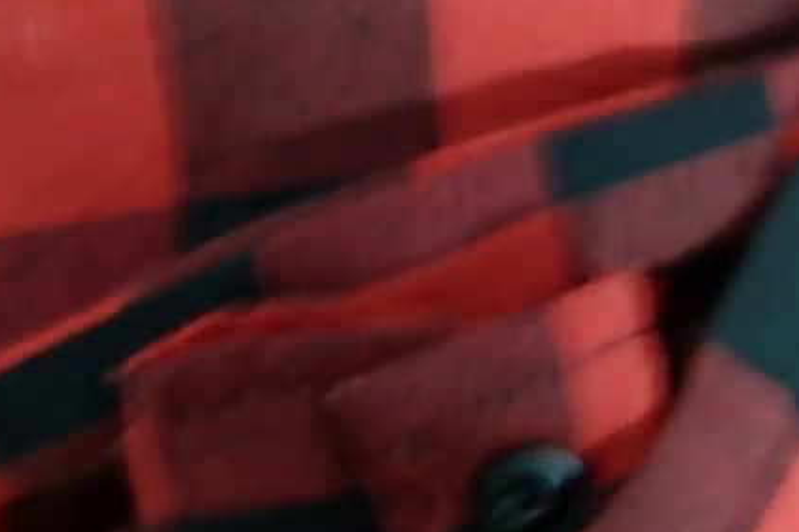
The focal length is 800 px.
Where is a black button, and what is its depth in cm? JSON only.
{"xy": [529, 485], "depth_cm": 9.4}
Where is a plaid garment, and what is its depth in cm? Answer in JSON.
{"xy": [197, 150], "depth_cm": 10.4}
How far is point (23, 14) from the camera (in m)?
0.094
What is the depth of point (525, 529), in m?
0.094
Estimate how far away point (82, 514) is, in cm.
10.3
